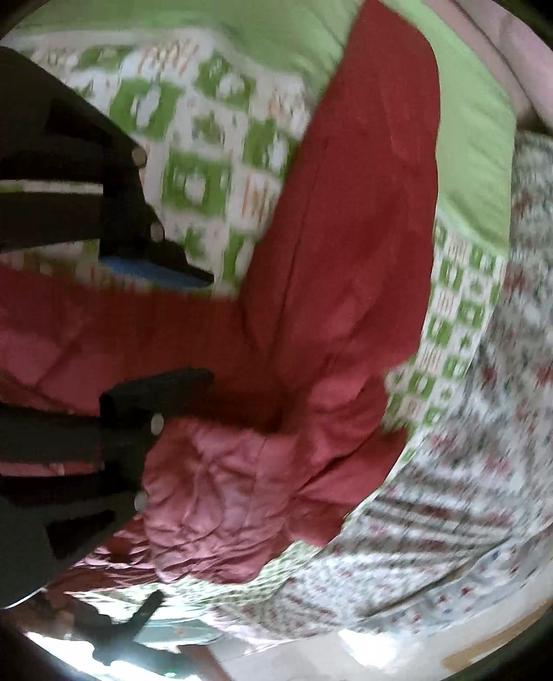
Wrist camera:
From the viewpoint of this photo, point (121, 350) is 0.13 metres away.
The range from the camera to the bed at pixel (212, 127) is 0.13 metres.
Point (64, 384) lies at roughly 0.12 metres from the camera.
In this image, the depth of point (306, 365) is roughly 0.19 metres.
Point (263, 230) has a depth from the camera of 0.17 metres.
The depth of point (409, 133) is 0.16 metres.
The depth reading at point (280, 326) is 0.18 metres.
